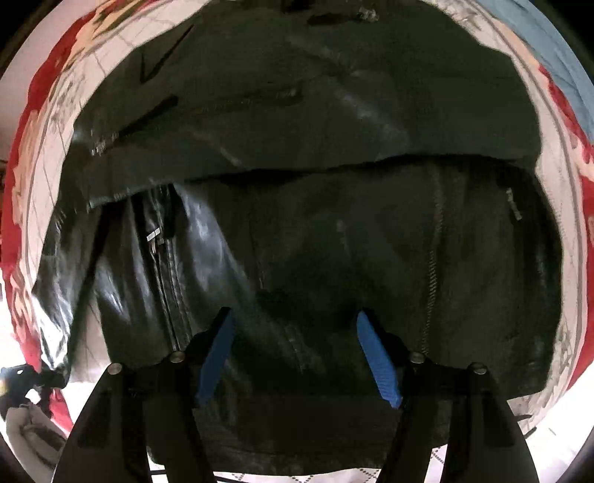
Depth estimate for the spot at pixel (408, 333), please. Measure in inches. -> Measured from the camera, the spot at pixel (408, 333) is 5.3 inches away.
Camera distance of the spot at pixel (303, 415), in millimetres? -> The camera is separated from the spot at pixel (303, 415) by 142 millimetres.
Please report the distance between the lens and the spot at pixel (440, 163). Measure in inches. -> The camera is separated from the spot at pixel (440, 163) by 4.9 inches.
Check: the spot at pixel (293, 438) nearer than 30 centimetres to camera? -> yep
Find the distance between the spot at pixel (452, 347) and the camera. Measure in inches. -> The spot at pixel (452, 347) lies at roughly 5.2 inches from the camera.
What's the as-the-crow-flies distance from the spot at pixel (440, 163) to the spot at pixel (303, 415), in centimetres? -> Going straight from the spot at pixel (440, 163) to the spot at pixel (303, 415) covers 20.6 centimetres.
